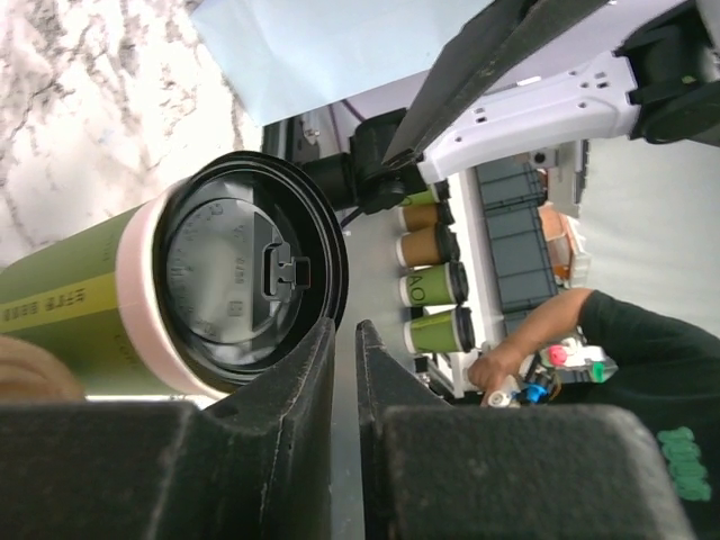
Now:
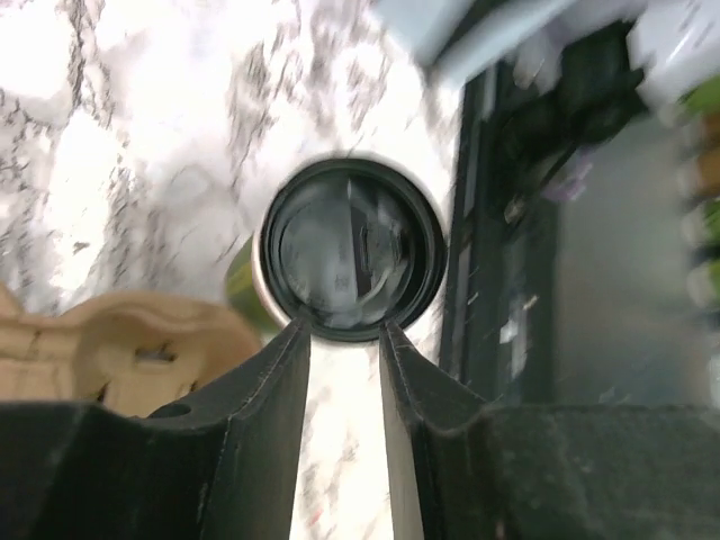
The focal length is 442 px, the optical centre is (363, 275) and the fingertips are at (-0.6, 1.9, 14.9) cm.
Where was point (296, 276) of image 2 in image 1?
[183, 297]
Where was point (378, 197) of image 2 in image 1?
[276, 209]
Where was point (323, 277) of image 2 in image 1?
[212, 302]
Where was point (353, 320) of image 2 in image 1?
[244, 354]
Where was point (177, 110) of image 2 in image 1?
out of view
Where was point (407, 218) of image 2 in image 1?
[298, 239]
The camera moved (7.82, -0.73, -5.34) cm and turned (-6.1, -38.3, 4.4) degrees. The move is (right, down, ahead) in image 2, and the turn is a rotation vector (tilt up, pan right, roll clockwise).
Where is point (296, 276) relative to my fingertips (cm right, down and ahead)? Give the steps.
Same point in image 1: (183, 297)
Lens distortion: small
With the camera's turn undone = (183, 297) rotated by (6.1, 38.3, -4.4) degrees = (491, 250)
Parallax in x = 491 - 296 = 195 px
Pixels from centre = 491 - 363 = 128 px
Depth = (focal length * move right - pixels from centre * move ahead) / parallax = (442 * 7.82 - 128 * (-5.34)) / 195 = (3456.44 - (-683.52)) / 195 = 4139.96 / 195 = 21.2 cm
Right of the camera = (x - centre x) * depth / focal length = (296 - 363) * 21.2 / 442 = -3.2 cm
Down from the camera = (y - centre y) * depth / focal length = (276 - 275) * 21.2 / 442 = 0.0 cm
From the fingertips = (right, down, depth) - fingertips = (-3.2, 0.0, 21.2) - (-0.6, 1.9, 14.9) = (-2.6, -1.9, 6.3) cm
If I closed now, would that point be between the fingertips? no
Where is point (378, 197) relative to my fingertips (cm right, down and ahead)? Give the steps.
Same point in image 1: (276, 209)
Lens distortion: small
With the camera's turn undone = (276, 209) rotated by (6.1, 38.3, -4.4) degrees = (583, 144)
Parallax in x = 583 - 378 = 205 px
Pixels from centre = 583 - 363 = 220 px
Depth = (focal length * move right - pixels from centre * move ahead) / parallax = (442 * 7.82 - 220 * (-5.34)) / 205 = (3456.44 - (-1174.8)) / 205 = 4631.24 / 205 = 22.6 cm
Right of the camera = (x - centre x) * depth / focal length = (378 - 363) * 22.6 / 442 = 0.8 cm
Down from the camera = (y - centre y) * depth / focal length = (197 - 275) * 22.6 / 442 = -4.0 cm
From the fingertips = (right, down, depth) - fingertips = (0.8, -4.0, 22.6) - (-0.6, 1.9, 14.9) = (1.4, -5.9, 7.7) cm
If I closed now, would that point be between the fingertips? no
